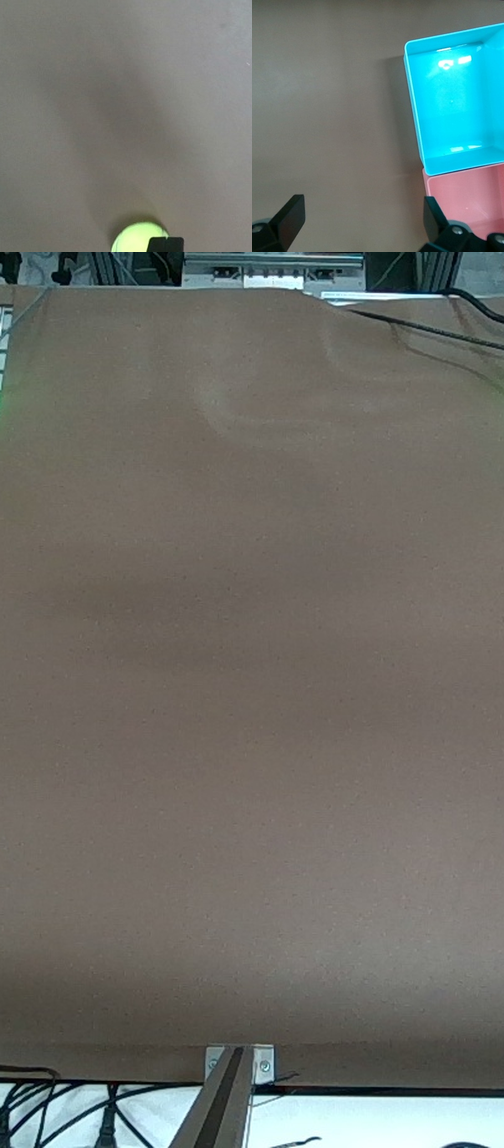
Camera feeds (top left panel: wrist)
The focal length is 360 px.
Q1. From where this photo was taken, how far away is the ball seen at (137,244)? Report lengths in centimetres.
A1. 36.6 cm

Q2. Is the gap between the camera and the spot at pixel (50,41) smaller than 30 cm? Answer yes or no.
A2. No

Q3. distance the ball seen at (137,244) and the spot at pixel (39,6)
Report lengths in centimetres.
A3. 25.7 cm

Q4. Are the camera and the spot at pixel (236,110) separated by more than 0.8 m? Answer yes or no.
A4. No

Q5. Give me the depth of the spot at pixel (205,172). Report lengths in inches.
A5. 14.8 in

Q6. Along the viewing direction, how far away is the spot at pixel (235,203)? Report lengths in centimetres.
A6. 37.6 cm

